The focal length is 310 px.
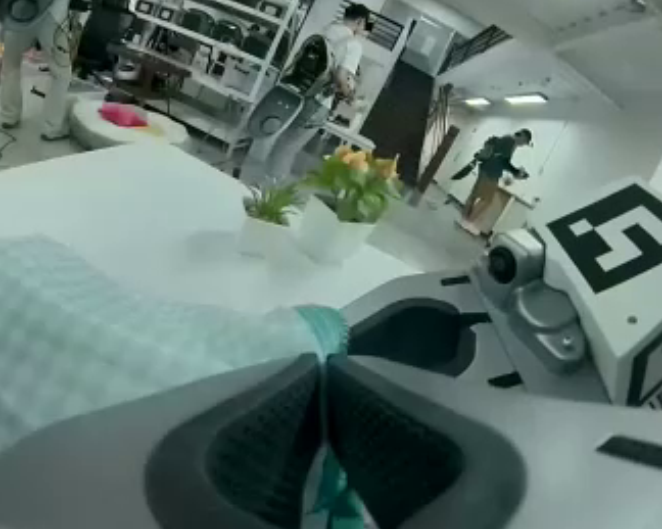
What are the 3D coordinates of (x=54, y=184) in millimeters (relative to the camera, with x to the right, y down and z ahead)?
(-271, -68, 232)

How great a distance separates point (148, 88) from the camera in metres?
2.250

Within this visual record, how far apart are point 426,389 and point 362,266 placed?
0.343m

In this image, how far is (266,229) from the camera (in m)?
0.302

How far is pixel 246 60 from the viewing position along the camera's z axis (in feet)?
7.873

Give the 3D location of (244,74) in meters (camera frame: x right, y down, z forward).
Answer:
(-0.824, -1.780, 2.496)

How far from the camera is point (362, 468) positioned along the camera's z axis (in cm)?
9.3

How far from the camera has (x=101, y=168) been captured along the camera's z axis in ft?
0.978

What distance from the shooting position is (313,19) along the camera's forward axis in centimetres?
248.8

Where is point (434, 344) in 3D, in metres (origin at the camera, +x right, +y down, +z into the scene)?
(0.056, 0.045, 0.167)

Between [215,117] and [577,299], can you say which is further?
[215,117]

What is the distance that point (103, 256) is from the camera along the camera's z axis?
0.212 metres

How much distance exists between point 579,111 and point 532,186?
50.93 inches

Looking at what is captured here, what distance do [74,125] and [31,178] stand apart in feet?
6.797

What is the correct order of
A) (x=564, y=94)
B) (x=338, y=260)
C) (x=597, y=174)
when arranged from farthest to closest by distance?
(x=564, y=94)
(x=597, y=174)
(x=338, y=260)

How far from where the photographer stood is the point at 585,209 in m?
0.125

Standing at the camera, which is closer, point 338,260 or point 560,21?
point 338,260

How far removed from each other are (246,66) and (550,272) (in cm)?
311.7

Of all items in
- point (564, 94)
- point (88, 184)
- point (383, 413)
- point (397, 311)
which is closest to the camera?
point (383, 413)

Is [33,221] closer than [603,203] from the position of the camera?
No

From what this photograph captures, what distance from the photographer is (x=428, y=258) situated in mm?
3142

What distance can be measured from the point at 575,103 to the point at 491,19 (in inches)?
85.15

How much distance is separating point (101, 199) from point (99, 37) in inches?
134.05
